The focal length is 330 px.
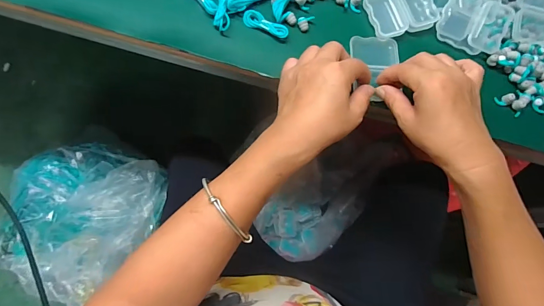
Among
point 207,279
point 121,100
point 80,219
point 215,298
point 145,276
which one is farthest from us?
point 121,100

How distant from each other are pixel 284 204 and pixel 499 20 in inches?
19.98

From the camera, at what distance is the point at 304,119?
0.924ft

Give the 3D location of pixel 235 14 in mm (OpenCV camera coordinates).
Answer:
(-40, -154, 357)

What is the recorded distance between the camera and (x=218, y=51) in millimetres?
369

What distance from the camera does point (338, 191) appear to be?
2.390ft

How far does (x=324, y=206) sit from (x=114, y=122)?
841 millimetres

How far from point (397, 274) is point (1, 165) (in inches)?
45.36

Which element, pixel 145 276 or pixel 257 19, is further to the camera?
pixel 257 19

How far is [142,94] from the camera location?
1.24 metres

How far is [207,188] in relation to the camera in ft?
0.93

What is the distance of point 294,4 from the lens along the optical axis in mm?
367

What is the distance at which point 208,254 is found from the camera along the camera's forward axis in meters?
0.27

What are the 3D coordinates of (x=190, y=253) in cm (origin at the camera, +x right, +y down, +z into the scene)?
(-6.4, 7.8, 26.1)

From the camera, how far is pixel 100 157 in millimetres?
862

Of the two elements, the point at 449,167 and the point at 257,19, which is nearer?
the point at 449,167

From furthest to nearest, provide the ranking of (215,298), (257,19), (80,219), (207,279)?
(80,219) > (215,298) > (257,19) > (207,279)

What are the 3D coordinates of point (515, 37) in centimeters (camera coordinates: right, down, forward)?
(28.6, -13.7, 37.4)

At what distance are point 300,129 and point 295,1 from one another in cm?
17.4

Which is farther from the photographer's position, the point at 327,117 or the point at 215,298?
the point at 215,298

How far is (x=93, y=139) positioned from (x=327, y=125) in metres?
0.94

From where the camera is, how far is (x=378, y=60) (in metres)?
0.37

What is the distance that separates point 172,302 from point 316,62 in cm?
23.6
